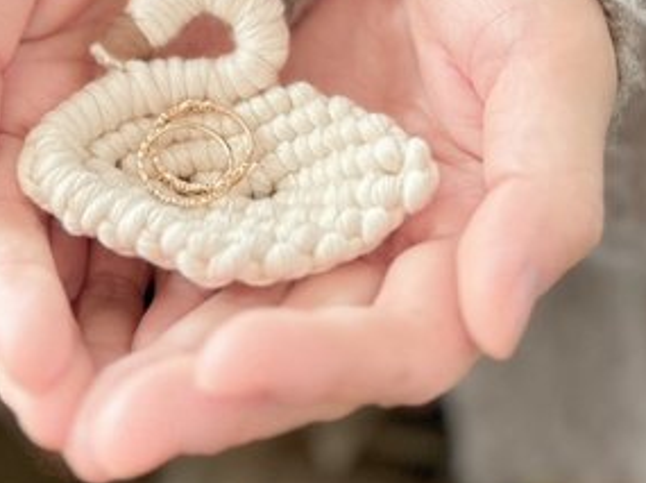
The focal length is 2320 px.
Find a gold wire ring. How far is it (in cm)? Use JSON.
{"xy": [189, 187], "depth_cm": 45.6}
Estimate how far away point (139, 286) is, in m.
0.436
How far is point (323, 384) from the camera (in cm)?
39.3
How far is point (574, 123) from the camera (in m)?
0.413
